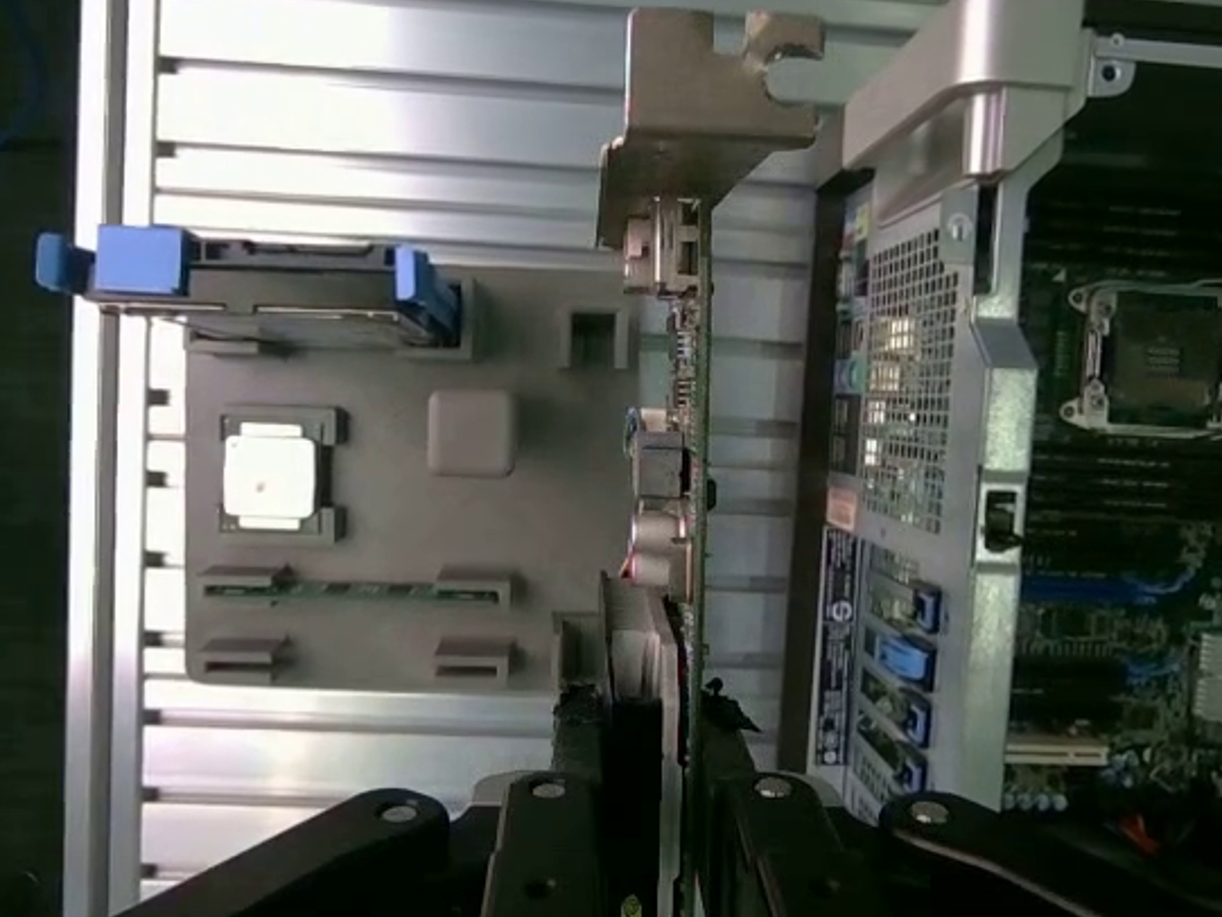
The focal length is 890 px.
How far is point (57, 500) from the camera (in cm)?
124.7
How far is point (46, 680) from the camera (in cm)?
125.9
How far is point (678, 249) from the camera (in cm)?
13.8
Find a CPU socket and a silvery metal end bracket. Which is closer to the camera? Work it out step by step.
CPU socket: pixel (1164, 355), depth ≈ 43.7 cm
Silvery metal end bracket: pixel (703, 114), depth ≈ 11.1 cm
Depths: 11.1 < 43.7
Answer: silvery metal end bracket
